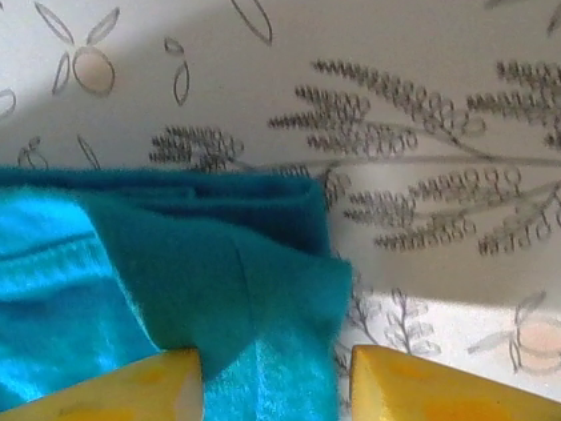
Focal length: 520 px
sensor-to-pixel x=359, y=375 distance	9 centimetres
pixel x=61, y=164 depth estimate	11 centimetres
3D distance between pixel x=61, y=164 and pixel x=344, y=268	6 centimetres
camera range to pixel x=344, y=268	10 centimetres
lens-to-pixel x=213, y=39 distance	9 centimetres
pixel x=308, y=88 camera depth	9 centimetres
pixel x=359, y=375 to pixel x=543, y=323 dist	4 centimetres
